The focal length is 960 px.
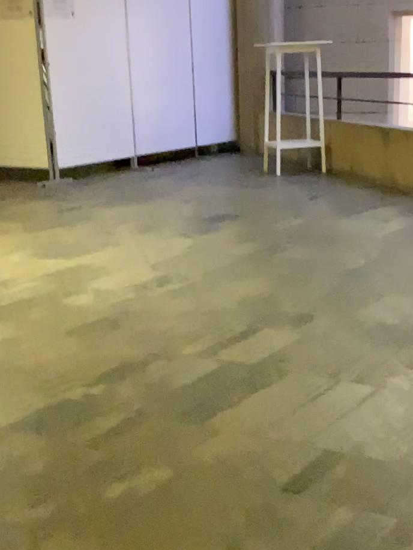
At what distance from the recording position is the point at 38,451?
2.70 m

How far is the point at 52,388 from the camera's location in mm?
3219

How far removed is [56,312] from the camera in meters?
4.18

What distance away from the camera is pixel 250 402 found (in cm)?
304

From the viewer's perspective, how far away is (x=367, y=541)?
7.01ft

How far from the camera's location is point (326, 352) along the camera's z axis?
353 cm

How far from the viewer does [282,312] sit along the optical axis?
4.12 metres

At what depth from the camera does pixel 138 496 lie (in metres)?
2.41
